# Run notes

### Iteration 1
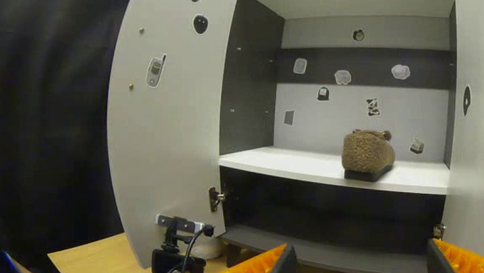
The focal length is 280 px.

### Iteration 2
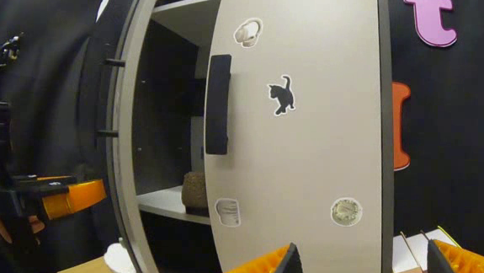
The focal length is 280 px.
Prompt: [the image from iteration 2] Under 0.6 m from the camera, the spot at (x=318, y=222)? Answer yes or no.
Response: yes

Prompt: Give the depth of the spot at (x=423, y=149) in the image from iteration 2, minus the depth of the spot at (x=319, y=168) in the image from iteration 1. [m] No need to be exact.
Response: 0.14

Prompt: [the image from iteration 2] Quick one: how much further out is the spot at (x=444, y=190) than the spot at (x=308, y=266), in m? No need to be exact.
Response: 0.29

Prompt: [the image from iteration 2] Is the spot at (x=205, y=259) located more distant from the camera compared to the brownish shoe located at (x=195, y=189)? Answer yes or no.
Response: yes

